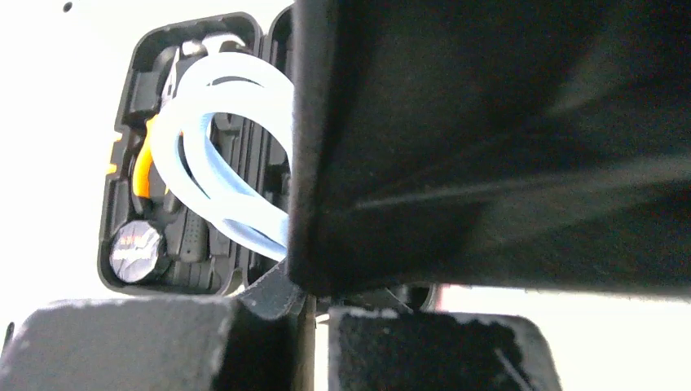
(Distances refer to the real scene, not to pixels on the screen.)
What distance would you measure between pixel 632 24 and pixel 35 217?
1.685ft

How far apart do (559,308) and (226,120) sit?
29.2cm

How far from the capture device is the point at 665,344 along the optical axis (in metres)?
0.21

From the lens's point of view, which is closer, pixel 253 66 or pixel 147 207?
pixel 253 66

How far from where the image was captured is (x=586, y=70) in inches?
1.47

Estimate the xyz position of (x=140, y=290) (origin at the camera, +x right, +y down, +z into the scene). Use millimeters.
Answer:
(-176, 80, 301)

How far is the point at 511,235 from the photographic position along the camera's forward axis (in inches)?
2.14

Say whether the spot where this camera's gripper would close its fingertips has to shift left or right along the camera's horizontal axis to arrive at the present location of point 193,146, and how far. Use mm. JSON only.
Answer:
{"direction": "left", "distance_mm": 39}

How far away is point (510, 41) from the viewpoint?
0.04 metres

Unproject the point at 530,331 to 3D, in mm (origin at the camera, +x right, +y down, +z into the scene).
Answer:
(18, 13, 33)

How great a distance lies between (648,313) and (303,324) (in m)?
0.25

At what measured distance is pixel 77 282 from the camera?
35.3 cm

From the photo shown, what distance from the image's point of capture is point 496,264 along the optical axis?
0.188 feet

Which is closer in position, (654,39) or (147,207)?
(654,39)

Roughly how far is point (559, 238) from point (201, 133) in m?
0.09

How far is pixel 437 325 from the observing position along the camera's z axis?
1.30 inches

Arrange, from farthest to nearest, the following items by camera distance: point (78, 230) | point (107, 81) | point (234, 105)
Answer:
point (107, 81), point (78, 230), point (234, 105)

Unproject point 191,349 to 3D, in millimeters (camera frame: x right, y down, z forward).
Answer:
(-14, 14, 31)

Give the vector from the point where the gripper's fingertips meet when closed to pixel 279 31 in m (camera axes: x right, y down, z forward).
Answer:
(-0.050, -0.161, 0.152)

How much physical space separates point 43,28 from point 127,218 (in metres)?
0.28

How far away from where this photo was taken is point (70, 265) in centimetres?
35.9

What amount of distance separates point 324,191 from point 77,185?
43.3cm

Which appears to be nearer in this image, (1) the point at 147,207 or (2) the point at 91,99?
(1) the point at 147,207

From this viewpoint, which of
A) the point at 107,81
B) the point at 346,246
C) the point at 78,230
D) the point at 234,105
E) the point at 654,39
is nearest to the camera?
the point at 654,39

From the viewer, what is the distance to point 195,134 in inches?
4.02

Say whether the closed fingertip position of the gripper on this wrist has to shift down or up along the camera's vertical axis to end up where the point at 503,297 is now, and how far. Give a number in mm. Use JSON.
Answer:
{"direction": "down", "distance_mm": 51}

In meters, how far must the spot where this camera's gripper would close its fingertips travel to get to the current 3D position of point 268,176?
0.15
